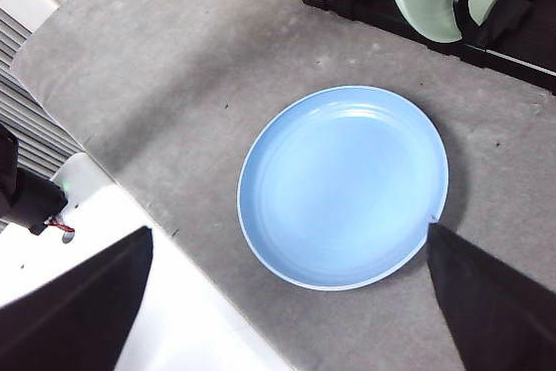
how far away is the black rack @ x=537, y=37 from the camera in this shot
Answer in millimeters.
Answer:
419 mm
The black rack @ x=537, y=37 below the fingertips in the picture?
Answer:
No
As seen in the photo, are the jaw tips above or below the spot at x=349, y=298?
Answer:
Above
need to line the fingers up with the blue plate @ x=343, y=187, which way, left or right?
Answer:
Right
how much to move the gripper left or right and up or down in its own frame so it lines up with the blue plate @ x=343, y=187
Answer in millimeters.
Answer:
Right 50 mm, then down 131 mm
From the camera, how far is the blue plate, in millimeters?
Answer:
424 mm
